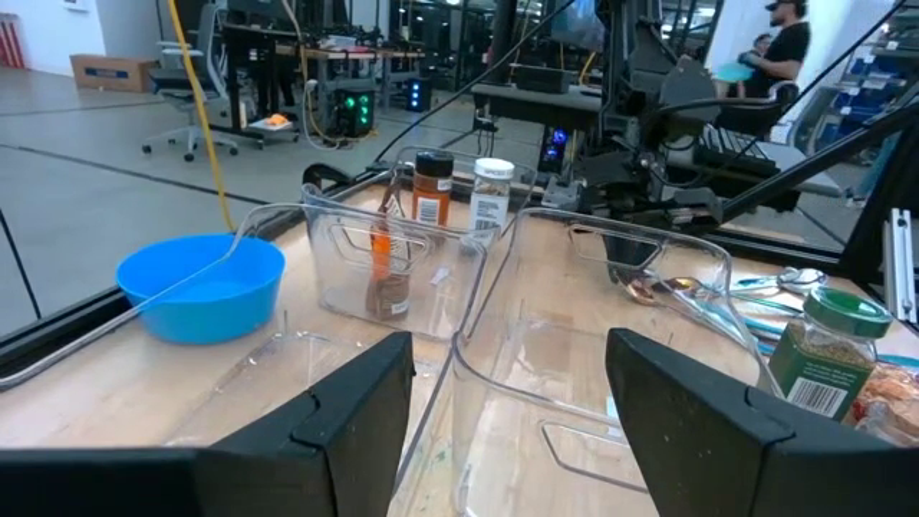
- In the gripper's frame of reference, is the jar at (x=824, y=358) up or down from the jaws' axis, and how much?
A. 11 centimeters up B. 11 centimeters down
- B.
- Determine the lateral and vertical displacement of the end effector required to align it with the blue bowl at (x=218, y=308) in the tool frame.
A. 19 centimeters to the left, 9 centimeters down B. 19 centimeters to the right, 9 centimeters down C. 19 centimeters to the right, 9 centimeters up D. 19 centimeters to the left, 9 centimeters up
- A.
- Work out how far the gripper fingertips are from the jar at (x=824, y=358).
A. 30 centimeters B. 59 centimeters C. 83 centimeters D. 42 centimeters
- A.
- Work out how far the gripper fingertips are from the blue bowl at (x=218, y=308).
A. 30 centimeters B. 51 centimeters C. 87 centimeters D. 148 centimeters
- A.
